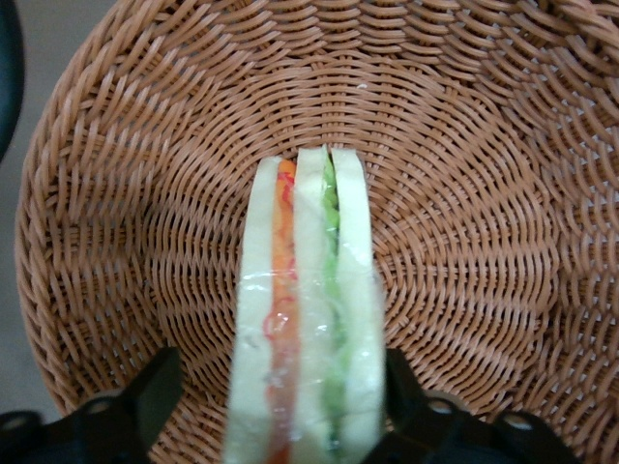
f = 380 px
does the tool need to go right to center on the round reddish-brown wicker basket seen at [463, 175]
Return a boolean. True
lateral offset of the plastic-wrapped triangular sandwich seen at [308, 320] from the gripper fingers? 1.1 cm right.
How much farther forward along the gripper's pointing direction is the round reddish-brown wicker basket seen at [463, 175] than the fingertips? 3.6 cm.
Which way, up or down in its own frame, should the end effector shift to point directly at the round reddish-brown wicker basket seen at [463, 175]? Up.
